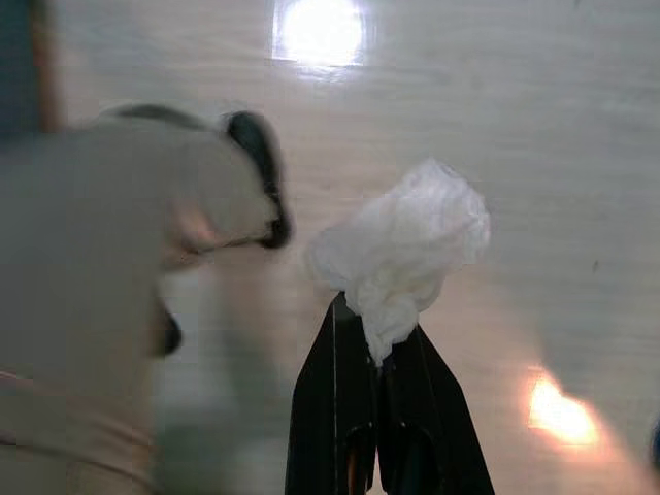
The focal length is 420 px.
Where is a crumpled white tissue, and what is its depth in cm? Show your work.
Pixel: (402, 249)
Edge pixels: (371, 201), (438, 293)
Span in the image = sqrt((438 - 371)^2 + (293 - 201)^2) = 114 px
Actual span: about 2.6 cm
Depth = focal length * actual span / span in the image = 420 * 2.6 / 114 = 9.6 cm
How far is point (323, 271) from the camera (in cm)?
9.3
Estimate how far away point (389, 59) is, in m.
0.552
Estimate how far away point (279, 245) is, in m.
0.594
